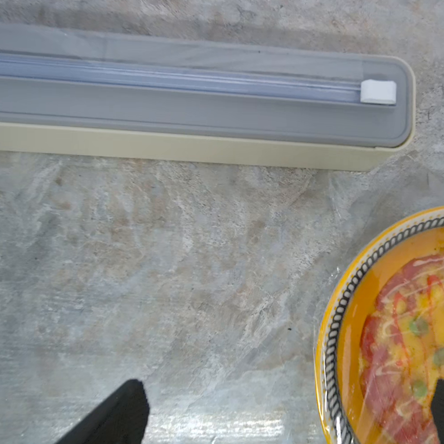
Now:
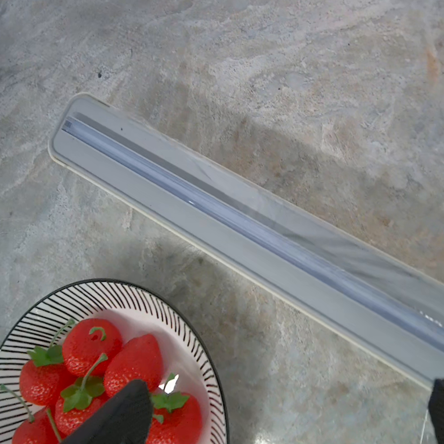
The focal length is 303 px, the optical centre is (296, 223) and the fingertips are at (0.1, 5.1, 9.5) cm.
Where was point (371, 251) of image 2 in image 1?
[208, 45]
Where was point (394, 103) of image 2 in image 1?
out of view
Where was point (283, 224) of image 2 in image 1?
[110, 56]
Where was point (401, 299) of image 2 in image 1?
[256, 72]
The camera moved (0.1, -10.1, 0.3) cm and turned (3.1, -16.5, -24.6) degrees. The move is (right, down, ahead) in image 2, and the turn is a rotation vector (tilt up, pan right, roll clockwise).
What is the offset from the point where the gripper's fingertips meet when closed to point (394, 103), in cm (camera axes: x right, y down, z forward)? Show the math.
Match in image 1: out of view, so can't triangulate
Depth ~ 24.8 cm
Right of the camera ~ 8.1 cm
Down from the camera ~ -9.2 cm
From the fingertips = (right, down, depth) - fingertips = (8.1, -9.2, 24.8) - (0.1, 5.1, 9.5) = (8.0, -14.3, 15.3) cm
Would closing now pinch that exact spot? no
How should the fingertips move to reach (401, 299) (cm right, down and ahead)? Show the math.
Match in image 1: (256, 72)
Lens distortion: small, but non-square pixels can throw off triangulation
Depth ~ 17.3 cm
Right of the camera ~ 6.0 cm
Down from the camera ~ 4.0 cm
From the fingertips = (right, down, depth) - fingertips = (6.0, 4.0, 17.3) - (0.1, 5.1, 9.5) = (5.9, -1.1, 7.8) cm
Would closing now pinch that exact spot? no
